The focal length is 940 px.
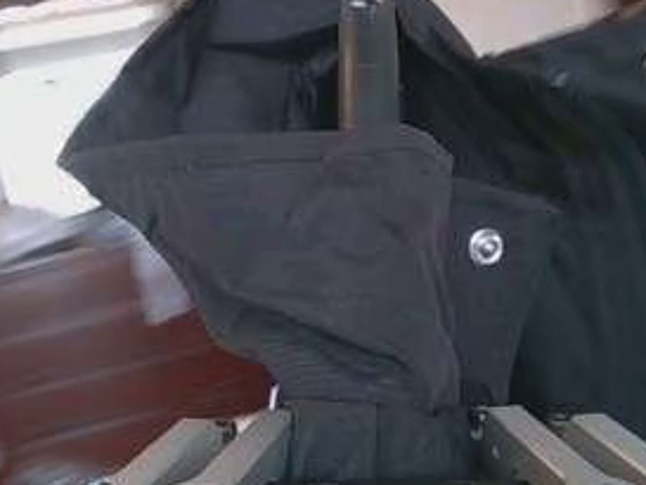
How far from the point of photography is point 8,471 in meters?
3.098

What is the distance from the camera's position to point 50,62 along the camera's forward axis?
344.7 centimetres

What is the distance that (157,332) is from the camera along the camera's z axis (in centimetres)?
316.6

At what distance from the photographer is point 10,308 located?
304.8 cm

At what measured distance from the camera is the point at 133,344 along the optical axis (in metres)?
3.152

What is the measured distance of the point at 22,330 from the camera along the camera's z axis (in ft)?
10.050

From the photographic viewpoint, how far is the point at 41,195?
3.478 m

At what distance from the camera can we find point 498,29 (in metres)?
3.903

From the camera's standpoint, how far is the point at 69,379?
10.220ft
